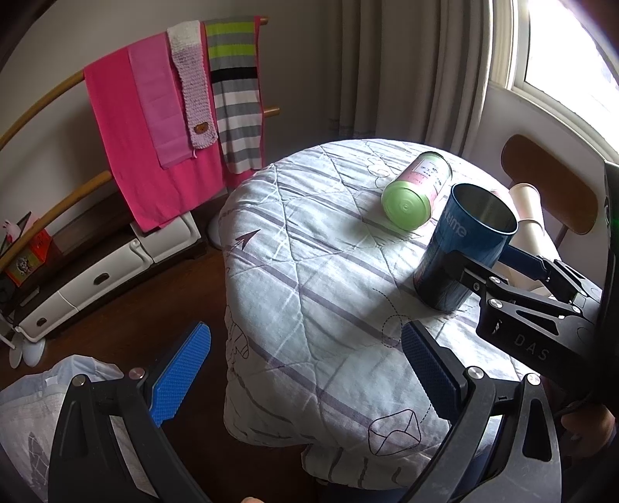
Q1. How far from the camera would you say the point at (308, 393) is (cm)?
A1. 16.3 cm

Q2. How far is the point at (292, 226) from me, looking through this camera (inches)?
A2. 11.0 in

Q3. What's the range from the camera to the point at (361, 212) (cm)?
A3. 29.8 cm

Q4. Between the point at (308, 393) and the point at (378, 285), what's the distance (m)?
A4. 0.120 m

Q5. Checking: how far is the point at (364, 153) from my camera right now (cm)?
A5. 41.4 cm

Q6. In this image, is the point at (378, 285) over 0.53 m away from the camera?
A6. no

